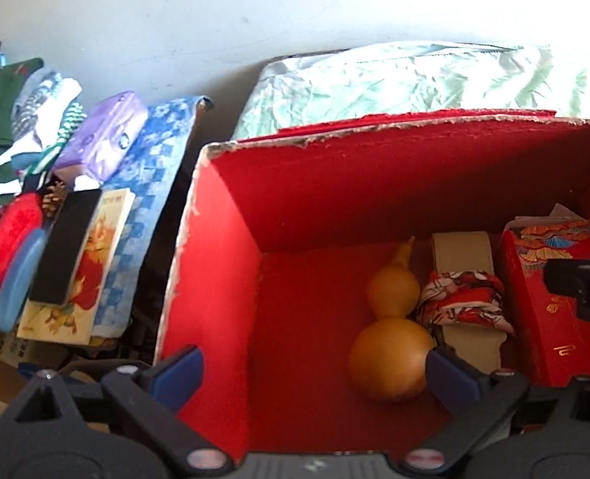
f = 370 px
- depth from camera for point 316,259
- 32.0 centimeters
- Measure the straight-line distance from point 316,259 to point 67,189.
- 41.6 centimeters
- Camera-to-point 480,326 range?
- 21.6 centimeters
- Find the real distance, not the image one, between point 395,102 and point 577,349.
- 34.9 centimeters
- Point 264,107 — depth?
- 47.7 centimeters
